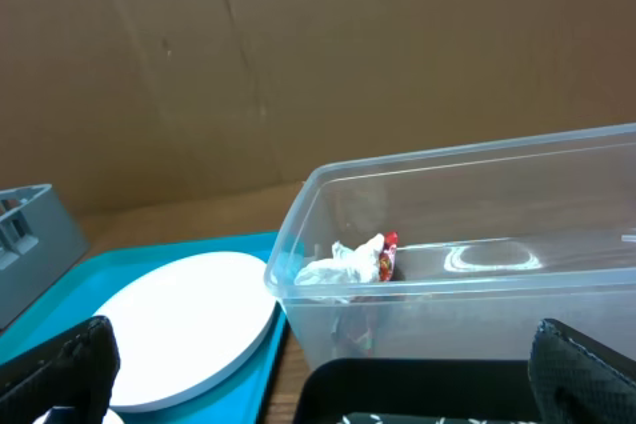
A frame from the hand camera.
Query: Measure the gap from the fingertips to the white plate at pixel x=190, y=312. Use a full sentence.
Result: Distance from the claw tips to the white plate at pixel x=190, y=312 is estimated at 356mm.
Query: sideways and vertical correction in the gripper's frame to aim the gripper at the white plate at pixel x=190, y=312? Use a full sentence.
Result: In the gripper's own frame, pointing the fingers straight at the white plate at pixel x=190, y=312 calls for a shift of 128mm left and 215mm down.
